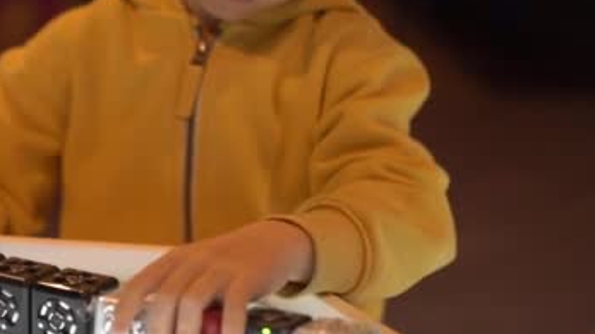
Input: depth from camera for the sleeve at column 374, row 175
I need it in m. Roughly is fine.
Output: Roughly 1.2 meters.
